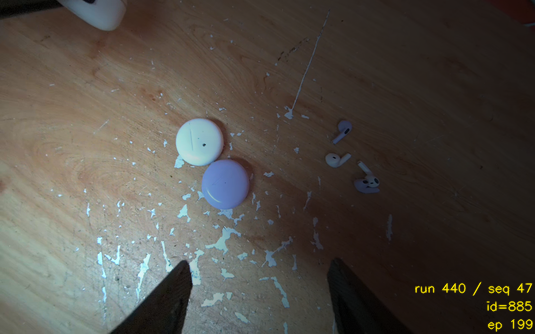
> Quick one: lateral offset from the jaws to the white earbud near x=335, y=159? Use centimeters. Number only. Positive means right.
+9
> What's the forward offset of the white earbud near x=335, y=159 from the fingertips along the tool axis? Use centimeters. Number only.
13
